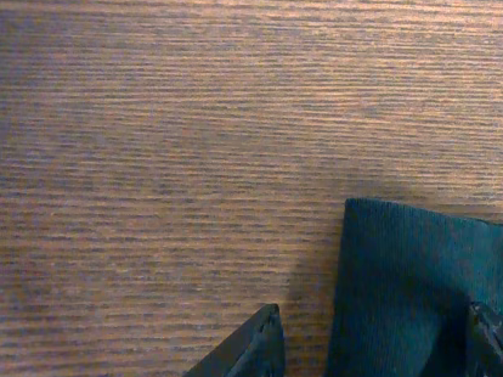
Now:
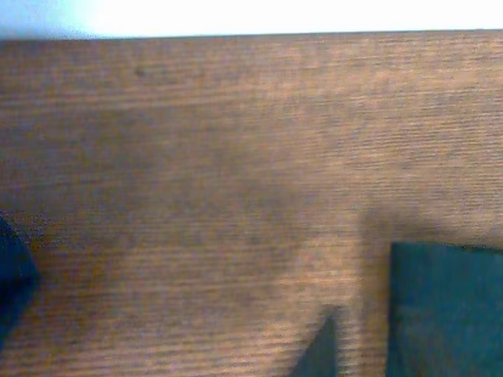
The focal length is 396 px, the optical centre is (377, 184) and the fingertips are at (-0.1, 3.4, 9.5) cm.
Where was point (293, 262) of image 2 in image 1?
[213, 219]
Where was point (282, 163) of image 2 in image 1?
[214, 94]
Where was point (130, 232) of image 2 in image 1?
out of view
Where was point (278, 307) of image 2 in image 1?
[187, 277]
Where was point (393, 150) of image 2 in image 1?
[356, 90]
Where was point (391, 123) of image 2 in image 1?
[357, 58]
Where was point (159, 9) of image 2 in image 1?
out of view
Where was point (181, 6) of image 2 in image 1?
out of view
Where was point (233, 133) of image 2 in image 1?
[153, 52]
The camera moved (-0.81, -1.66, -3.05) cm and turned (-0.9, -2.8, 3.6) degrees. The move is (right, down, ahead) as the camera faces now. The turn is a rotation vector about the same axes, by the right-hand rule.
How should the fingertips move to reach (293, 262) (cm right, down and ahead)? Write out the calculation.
Match in image 1: (213, 219)
Lens distortion: small
Corrected for the turn = (213, 219) rotated by (0.9, 2.8, -3.6) degrees = (238, 222)
Disparity in x = 238 - 293 = -55 px
Pixels from centre = 238 - 377 = -139 px
Depth = (focal length * move right - pixels from centre * move ahead) / disparity = (396 * (-0.81) - (-139) * (-3.05)) / (-55) = (-320.76 - 423.95) / (-55) = -744.71 / (-55) = 13.5 cm
Right of the camera = (x - centre x) * depth / focal length = (293 - 377) * 13.5 / 396 = -2.9 cm
Down from the camera = (y - centre y) * depth / focal length = (262 - 184) * 13.5 / 396 = 2.7 cm
From the fingertips = (right, down, depth) - fingertips = (-2.9, 2.7, 13.5) - (-0.1, 3.4, 9.5) = (-2.8, -0.7, 4.0) cm
Between the fingers? no
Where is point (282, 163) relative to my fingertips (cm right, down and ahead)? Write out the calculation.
Match in image 1: (214, 94)
Lens distortion: small
Corrected for the turn = (214, 94) rotated by (0.9, 2.8, -3.6) degrees = (230, 99)
Disparity in y = 99 - 163 = -64 px
Pixels from centre = 99 - 184 = -85 px
Depth = (focal length * move down - pixels from centre * move ahead) / disparity = (396 * (-1.66) - (-85) * (-3.05)) / (-64) = (-657.36 - 259.25) / (-64) = -916.61 / (-64) = 14.3 cm
Right of the camera = (x - centre x) * depth / focal length = (282 - 377) * 14.3 / 396 = -3.4 cm
Down from the camera = (y - centre y) * depth / focal length = (163 - 184) * 14.3 / 396 = -0.8 cm
From the fingertips = (right, down, depth) - fingertips = (-3.4, -0.8, 14.3) - (-0.1, 3.4, 9.5) = (-3.3, -4.2, 4.8) cm
Between the fingers? no
